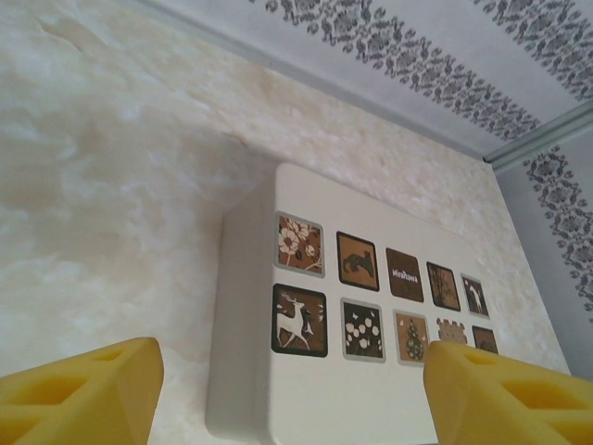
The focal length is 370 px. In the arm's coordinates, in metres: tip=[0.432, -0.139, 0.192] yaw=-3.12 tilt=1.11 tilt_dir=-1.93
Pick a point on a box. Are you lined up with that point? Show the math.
Box: pixel (361, 408)
Where the gripper would land, going straight down: (113, 400)
Offset right in the picture ≈ 0.119 m
Offset up in the picture ≈ -0.003 m
Picture right, in the arm's axes = (cos(yaw), sin(yaw)) = (cos(-3.12), sin(-3.12)) = (-1.000, -0.022)
Picture up, in the arm's axes = (-sin(yaw), cos(yaw)) = (0.022, -1.000)
Move = offset right * picture right + offset up * picture up = 0.119 * (-1.000, -0.022) + (-0.003) * (0.022, -1.000) = (-0.119, 0.000) m
Goal = tip + move = (0.432, -0.139) + (-0.119, 0.000) = (0.313, -0.139) m
Distance to move = sqrt((-0.119)^2 + 0.000^2) = 0.119 m
Lined up (within 0.02 m)? 0.119 >= 0.02, so no
